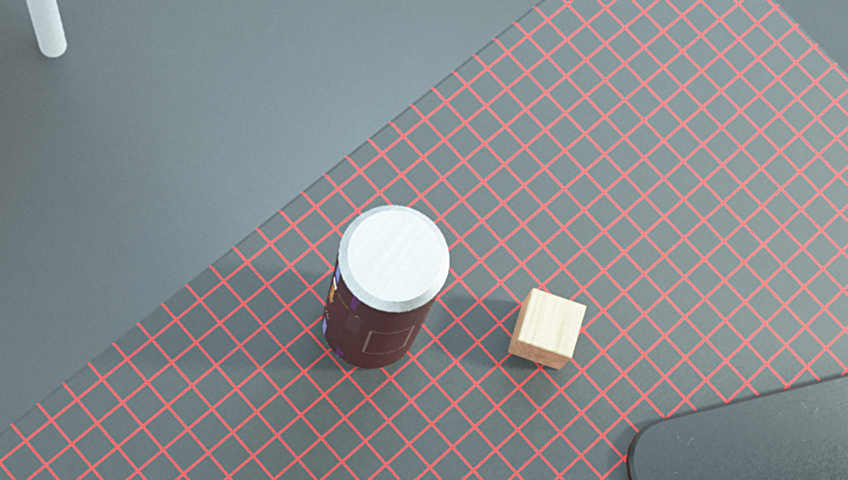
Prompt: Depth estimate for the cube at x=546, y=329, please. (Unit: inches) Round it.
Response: 32 inches

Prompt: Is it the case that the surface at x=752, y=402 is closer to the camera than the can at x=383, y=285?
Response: no

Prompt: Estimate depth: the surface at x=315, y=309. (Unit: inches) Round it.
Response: 32 inches

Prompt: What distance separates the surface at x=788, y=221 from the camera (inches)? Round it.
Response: 34 inches

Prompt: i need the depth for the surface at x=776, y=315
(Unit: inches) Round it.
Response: 34 inches

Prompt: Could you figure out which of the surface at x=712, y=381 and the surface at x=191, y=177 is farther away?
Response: the surface at x=191, y=177

